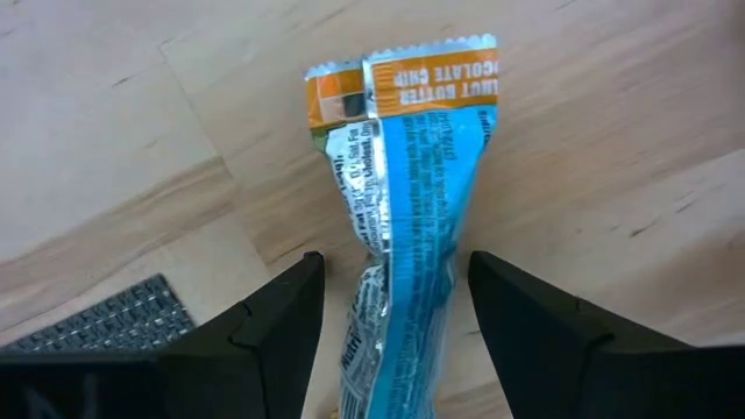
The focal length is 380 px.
The blue bar at pixel [408, 244] is located 1.3 inches from the end effector's fingertips.
